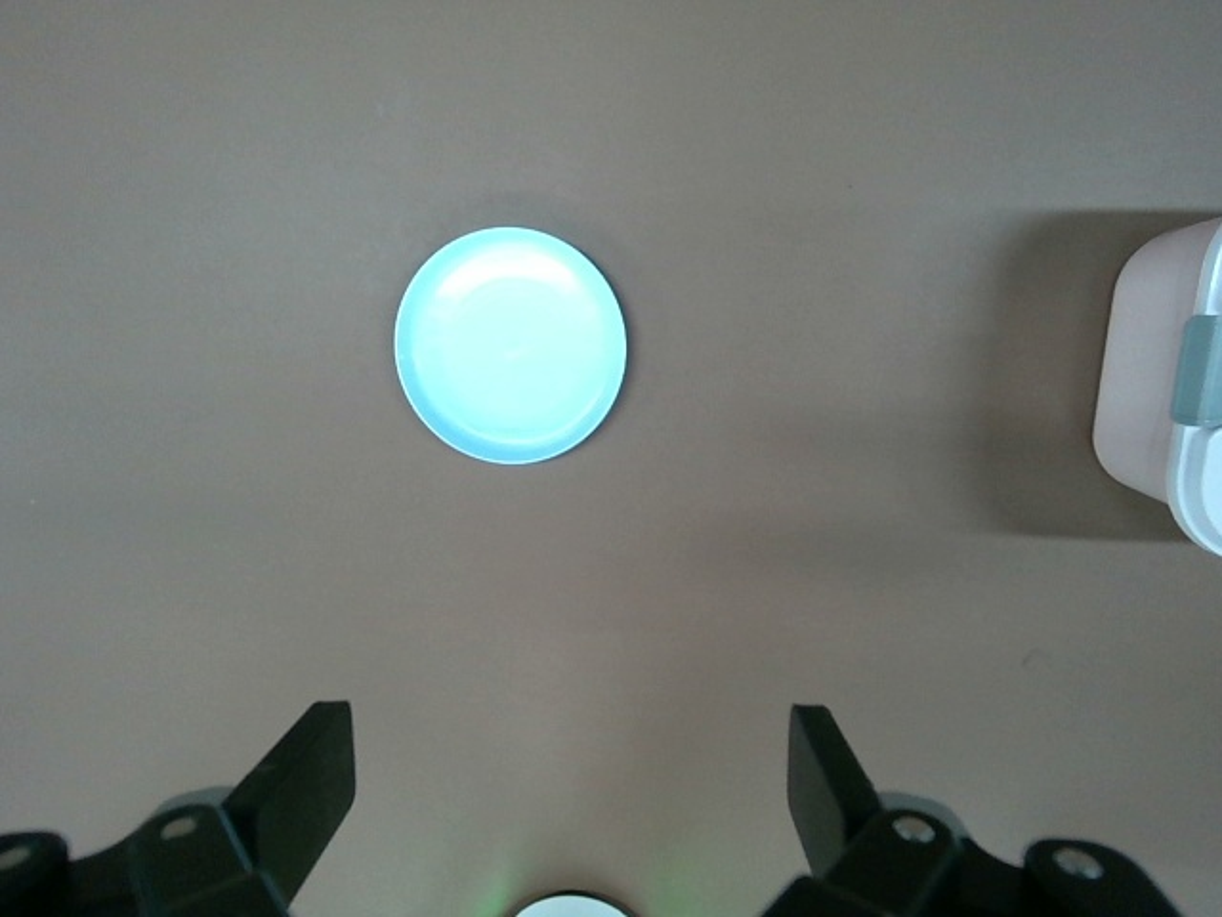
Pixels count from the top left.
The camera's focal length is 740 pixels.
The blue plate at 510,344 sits 597 mm from the camera.
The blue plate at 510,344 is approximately 186 mm in width.
